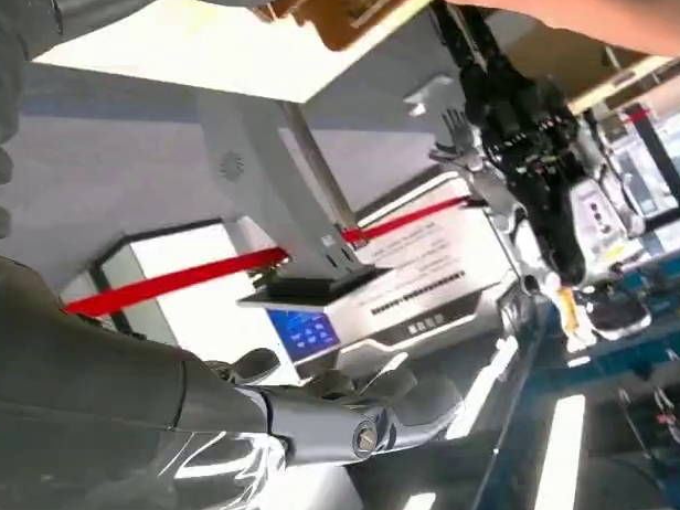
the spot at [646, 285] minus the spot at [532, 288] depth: 2.18 m
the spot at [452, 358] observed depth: 7.41 m
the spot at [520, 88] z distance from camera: 2.00 m
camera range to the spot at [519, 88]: 1.99 m
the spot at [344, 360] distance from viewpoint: 8.81 m
